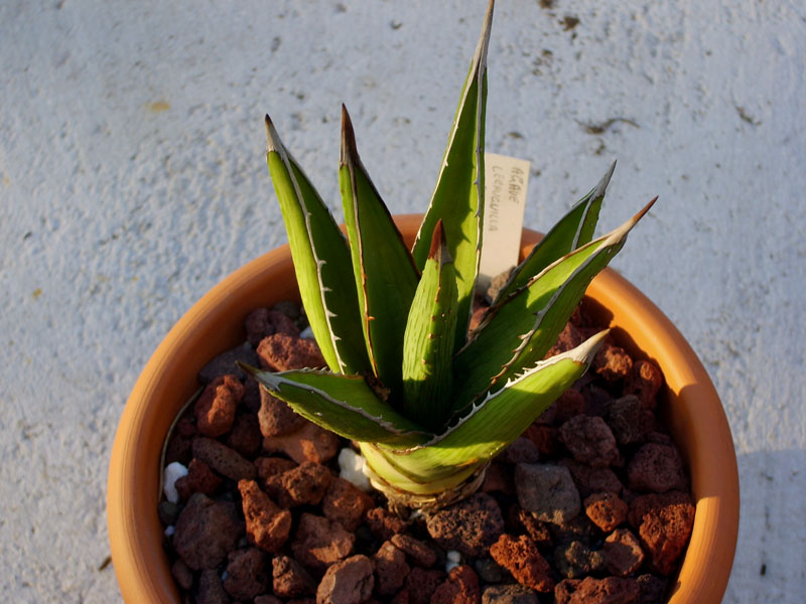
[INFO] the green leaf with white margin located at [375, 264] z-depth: 29.3cm.
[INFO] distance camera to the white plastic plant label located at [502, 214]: 36.5cm.
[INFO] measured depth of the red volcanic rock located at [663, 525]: 33.5cm.
